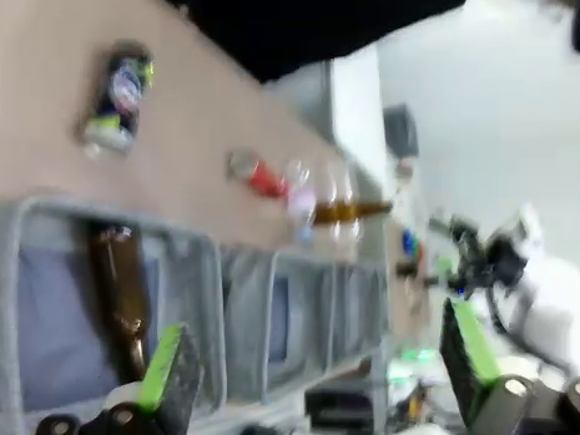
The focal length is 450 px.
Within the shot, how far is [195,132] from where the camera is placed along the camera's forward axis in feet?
2.148

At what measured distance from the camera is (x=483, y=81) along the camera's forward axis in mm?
2635

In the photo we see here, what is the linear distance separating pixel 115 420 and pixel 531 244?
0.752 m

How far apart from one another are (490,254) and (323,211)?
0.384 m

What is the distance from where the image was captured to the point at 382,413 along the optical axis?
76.36 inches

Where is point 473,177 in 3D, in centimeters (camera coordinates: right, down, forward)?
(148.0, -31.7, 342.9)

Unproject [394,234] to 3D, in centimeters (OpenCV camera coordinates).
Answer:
(51.0, 8.6, 215.6)

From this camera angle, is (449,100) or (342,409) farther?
(449,100)

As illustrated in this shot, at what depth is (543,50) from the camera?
7.317ft

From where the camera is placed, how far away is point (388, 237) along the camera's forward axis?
2056 millimetres

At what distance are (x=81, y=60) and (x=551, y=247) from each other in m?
3.503

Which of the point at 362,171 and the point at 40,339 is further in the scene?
the point at 362,171

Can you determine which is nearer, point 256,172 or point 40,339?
point 40,339

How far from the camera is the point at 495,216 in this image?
3.317m

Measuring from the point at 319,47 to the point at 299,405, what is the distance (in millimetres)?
910

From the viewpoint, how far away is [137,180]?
20.96 inches

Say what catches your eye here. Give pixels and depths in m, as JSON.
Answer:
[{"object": "Bottle basket", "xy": [8, 310], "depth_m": 0.271}]

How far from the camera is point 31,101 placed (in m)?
0.395
